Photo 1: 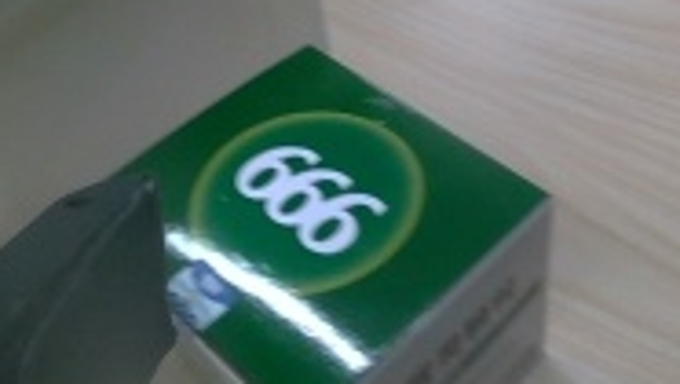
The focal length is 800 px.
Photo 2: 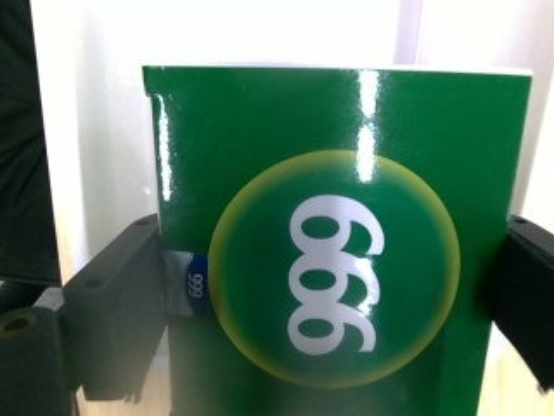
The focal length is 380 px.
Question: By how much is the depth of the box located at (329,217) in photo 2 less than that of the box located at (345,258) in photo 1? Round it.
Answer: 0.10 m

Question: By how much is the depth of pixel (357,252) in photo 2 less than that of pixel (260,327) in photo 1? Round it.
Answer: 0.09 m

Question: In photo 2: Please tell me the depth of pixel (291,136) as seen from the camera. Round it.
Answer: 0.07 m

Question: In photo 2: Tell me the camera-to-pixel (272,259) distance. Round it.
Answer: 0.08 m

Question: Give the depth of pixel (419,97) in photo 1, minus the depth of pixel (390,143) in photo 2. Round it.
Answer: 0.23 m

